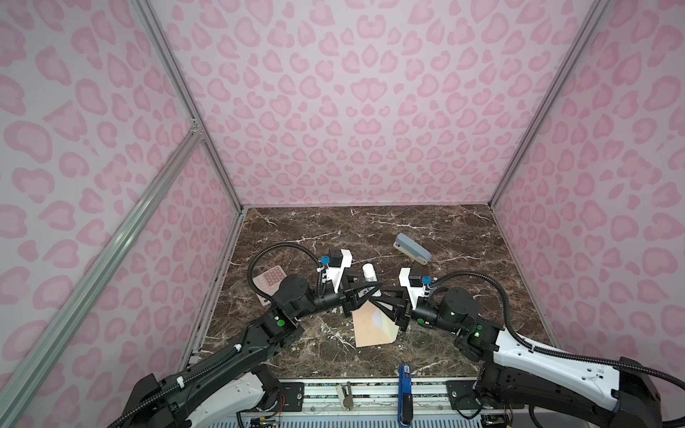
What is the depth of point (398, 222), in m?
1.17
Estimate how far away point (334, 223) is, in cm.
117.0
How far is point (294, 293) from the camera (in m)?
0.52
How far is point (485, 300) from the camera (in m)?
0.94
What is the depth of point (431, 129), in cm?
99.5
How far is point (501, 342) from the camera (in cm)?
53.4
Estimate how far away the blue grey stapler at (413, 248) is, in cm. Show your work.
Endpoints: (396, 238), (430, 259)
True size ≈ 15.0 cm
Size in pixels = √((430 - 396)² + (259 - 238)²) = 40 px
Focal length ≈ 270 px
Depth = focal length · true size / size in pixels = 270 · 15.0 / 40 = 101.2 cm
